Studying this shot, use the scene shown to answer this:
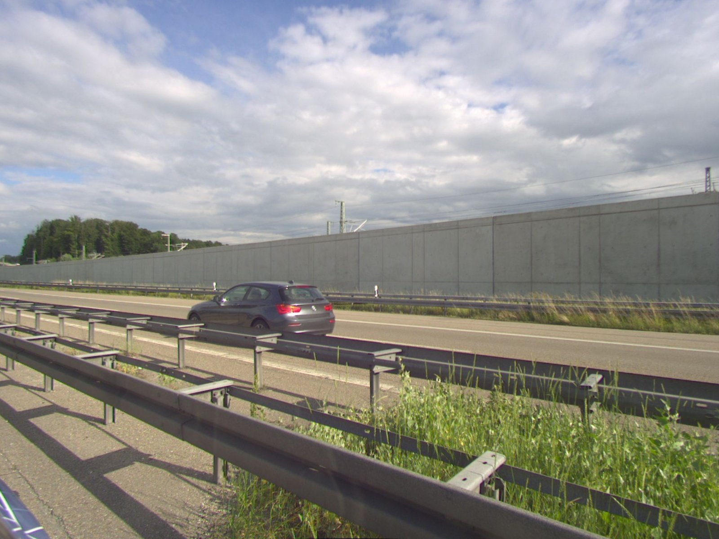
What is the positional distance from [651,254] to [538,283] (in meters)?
5.20

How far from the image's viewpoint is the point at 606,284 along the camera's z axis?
71.4 feet

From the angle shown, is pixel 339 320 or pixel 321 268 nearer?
pixel 339 320

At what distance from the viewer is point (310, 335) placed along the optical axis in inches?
338

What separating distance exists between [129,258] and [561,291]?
4946 centimetres

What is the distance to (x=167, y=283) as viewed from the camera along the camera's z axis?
160 ft

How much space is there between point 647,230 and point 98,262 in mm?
60884

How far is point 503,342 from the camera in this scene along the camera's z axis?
11281mm

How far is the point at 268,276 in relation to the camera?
127ft

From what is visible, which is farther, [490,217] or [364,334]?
[490,217]

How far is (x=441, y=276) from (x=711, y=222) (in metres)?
13.1

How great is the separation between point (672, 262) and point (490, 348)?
14.8 m

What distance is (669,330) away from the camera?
14785mm

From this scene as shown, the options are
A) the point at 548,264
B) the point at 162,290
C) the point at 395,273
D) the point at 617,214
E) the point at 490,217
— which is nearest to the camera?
the point at 617,214

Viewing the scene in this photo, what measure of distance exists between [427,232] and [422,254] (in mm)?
1421

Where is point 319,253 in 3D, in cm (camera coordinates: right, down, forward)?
(-312, -121, 3457)

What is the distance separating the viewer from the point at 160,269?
4964cm

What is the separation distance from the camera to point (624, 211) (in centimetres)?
2138

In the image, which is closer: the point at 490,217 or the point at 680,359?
the point at 680,359

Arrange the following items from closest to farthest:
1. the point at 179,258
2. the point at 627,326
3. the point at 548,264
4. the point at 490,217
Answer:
1. the point at 627,326
2. the point at 548,264
3. the point at 490,217
4. the point at 179,258

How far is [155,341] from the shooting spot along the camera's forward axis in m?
10.8

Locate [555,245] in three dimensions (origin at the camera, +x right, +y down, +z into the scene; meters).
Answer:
(10.11, -1.23, 23.32)

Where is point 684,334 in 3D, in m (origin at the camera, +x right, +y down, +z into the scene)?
(9.83, 1.93, 13.72)
